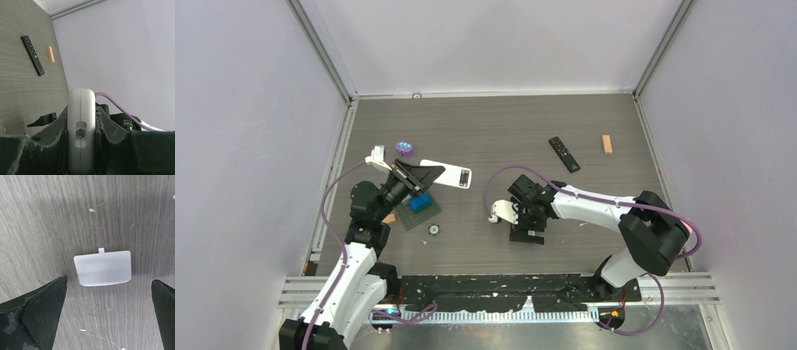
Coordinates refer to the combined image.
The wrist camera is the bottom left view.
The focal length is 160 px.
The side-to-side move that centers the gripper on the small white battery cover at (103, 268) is 0.5 cm left.
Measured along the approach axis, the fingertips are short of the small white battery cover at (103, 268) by 0.7 cm.
